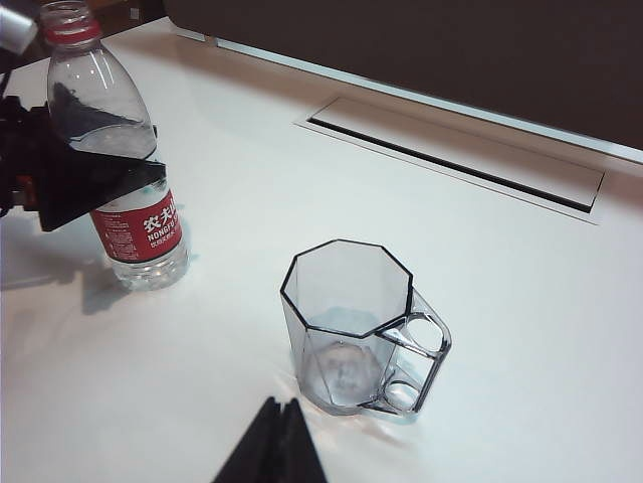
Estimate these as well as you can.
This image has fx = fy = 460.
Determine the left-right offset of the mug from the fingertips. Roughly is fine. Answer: 2 cm to the right.
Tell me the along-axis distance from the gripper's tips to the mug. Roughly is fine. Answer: 19 cm.
